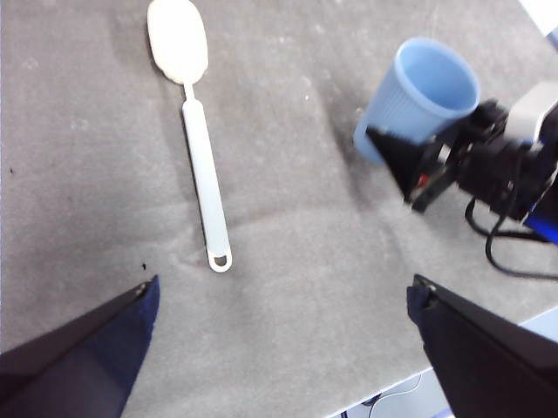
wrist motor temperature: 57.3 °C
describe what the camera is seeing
A long white utensil with an oval head lies on a grey-brown surface, with a blue cup at a black gripper on the right and dark gripper fingers at the bottom edge.
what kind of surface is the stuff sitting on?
It's a flat, grey-brown tabletop with small dark specks.
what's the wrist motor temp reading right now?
The wrist motor is at 57.3 °C.
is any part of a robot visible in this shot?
Yes, there is.
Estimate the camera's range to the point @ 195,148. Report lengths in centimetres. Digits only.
36.1
